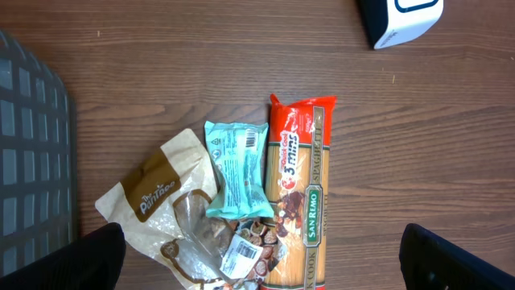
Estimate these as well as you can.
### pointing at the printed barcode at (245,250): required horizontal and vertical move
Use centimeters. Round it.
2 cm left, then 18 cm down

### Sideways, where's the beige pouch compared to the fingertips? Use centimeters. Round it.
12 cm left

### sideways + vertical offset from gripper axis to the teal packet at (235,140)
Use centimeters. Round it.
3 cm left, then 7 cm down

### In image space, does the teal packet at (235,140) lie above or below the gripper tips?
above

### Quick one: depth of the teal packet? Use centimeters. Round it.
34 cm

